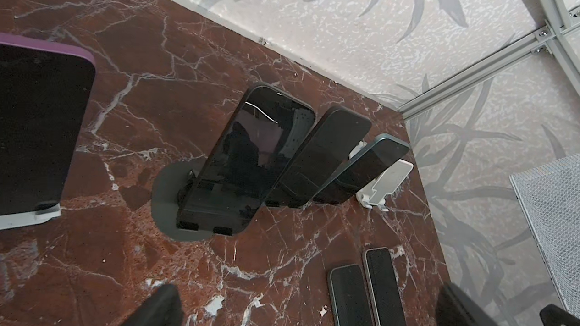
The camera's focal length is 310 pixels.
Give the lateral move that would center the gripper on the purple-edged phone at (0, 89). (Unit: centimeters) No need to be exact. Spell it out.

Left: sixteen centimetres

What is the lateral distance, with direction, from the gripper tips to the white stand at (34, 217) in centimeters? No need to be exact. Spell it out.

Left: twenty-one centimetres

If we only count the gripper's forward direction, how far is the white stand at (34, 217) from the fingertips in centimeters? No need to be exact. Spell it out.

Thirteen centimetres

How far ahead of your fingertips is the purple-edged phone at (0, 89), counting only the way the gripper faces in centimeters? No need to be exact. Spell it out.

Nine centimetres

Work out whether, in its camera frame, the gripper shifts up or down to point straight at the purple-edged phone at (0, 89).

Up

